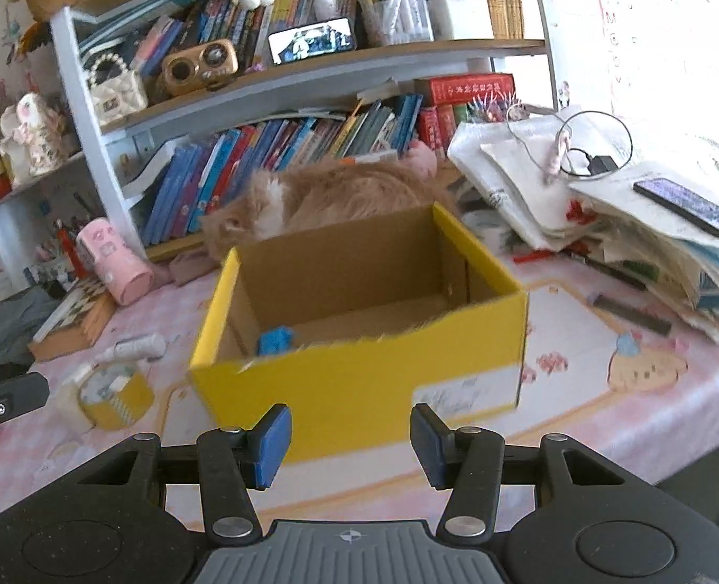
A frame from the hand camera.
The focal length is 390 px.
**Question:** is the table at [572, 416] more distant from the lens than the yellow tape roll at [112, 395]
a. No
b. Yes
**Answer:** a

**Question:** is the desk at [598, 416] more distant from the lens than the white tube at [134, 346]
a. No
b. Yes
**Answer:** a

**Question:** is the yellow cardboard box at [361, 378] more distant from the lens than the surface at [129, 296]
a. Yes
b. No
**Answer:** b

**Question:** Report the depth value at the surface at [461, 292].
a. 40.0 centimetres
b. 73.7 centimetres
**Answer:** a

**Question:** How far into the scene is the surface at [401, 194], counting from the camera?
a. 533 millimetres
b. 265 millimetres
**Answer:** a

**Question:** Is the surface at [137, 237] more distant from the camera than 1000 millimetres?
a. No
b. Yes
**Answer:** a

